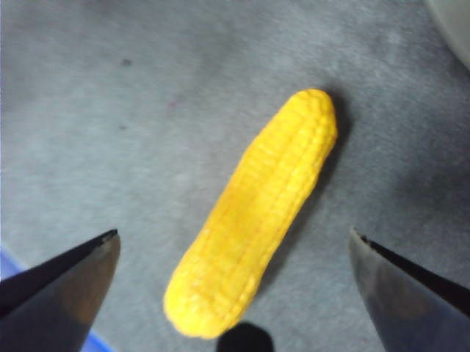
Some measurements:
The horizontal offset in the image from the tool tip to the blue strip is 16 centimeters to the left.
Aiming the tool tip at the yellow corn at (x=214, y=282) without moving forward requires 1 centimeter to the left and 3 centimeters down.
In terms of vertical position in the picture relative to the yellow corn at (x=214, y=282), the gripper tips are further up.
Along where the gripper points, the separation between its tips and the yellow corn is 1 centimeter.
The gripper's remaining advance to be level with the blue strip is 7 centimeters.
